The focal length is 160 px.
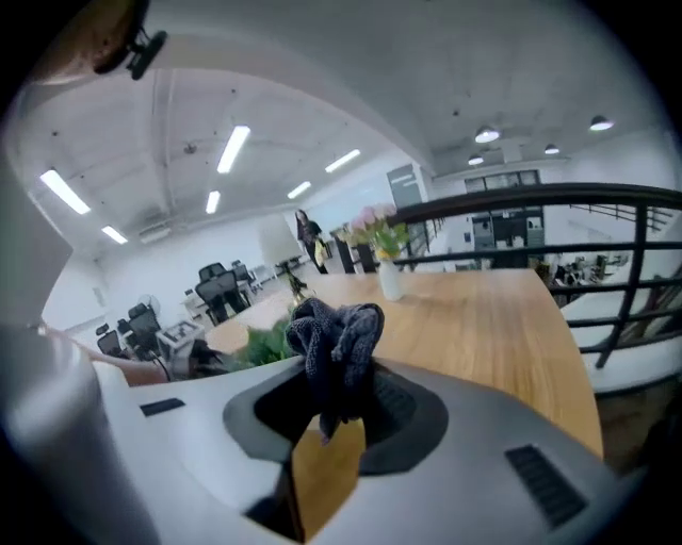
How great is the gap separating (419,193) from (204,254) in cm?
659.3

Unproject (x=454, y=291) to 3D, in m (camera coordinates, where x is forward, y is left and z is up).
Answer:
(0.410, -0.332, -0.043)

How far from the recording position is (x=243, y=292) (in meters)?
2.056

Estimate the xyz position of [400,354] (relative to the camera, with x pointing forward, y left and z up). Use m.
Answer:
(0.281, -0.115, -0.151)

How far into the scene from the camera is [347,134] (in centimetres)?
347.1

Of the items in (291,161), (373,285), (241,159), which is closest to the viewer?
(373,285)

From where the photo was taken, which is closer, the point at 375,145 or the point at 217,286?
the point at 217,286

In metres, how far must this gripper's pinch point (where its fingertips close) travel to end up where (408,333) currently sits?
0.280

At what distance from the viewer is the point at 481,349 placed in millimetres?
217

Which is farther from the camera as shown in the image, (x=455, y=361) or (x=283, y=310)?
(x=283, y=310)

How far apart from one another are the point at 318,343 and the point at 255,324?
654mm

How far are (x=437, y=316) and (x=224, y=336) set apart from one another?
773mm

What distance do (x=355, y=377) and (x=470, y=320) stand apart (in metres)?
0.345

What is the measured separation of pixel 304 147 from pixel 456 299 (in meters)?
4.851

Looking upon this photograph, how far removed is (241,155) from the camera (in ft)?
9.406

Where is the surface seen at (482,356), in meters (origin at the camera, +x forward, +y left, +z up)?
(0.204, -0.241, -0.136)

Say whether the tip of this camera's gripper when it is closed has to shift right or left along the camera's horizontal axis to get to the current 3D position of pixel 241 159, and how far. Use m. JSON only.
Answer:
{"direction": "left", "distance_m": 2.347}

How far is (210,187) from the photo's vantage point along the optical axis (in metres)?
3.398

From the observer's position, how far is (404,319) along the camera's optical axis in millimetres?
377

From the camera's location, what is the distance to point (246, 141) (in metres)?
2.497

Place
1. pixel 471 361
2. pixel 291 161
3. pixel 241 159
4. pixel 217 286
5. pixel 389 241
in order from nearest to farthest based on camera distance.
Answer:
pixel 471 361 → pixel 389 241 → pixel 217 286 → pixel 241 159 → pixel 291 161

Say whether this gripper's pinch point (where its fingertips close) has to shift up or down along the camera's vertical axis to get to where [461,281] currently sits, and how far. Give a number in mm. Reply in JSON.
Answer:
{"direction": "up", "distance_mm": 37}

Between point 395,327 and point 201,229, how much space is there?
19.596 ft

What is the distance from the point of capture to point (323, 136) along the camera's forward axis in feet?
10.927

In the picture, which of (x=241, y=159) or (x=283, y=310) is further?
(x=241, y=159)

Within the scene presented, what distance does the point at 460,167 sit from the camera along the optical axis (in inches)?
156.04

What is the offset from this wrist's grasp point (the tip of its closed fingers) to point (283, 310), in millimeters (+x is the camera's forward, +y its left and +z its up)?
(571, 240, -96)
